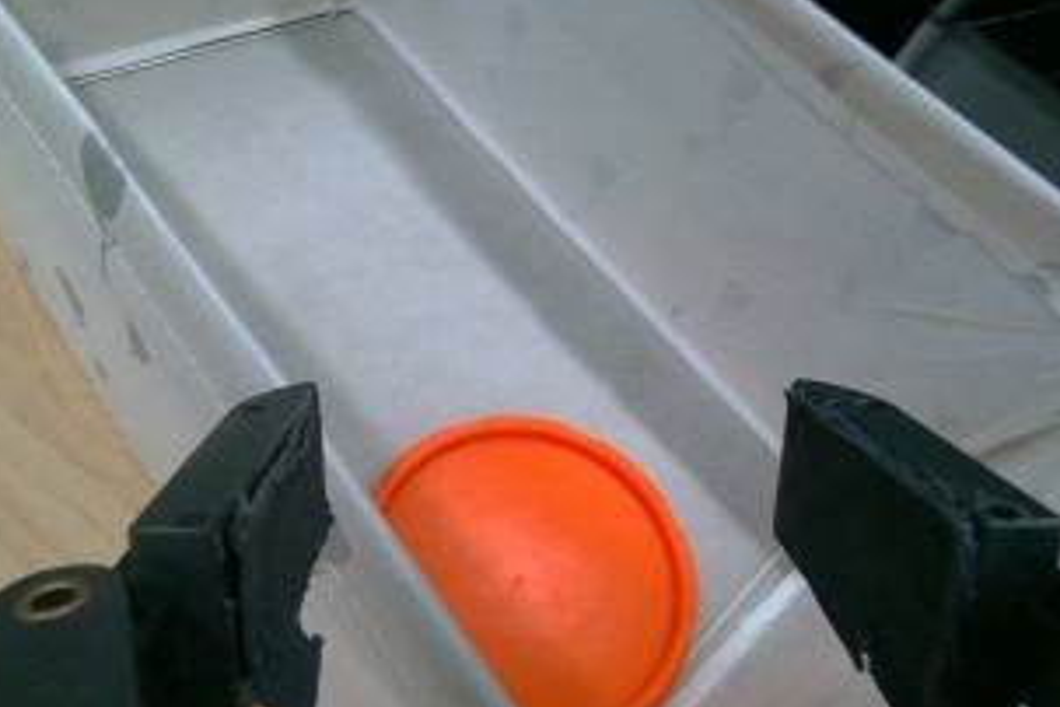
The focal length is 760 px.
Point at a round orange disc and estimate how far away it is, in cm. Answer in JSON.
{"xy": [543, 572], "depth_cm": 33.8}
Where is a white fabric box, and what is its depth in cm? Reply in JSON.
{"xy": [869, 187], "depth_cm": 31.9}
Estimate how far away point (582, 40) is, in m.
0.393
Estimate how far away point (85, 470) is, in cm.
32.3
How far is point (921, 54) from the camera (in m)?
1.370
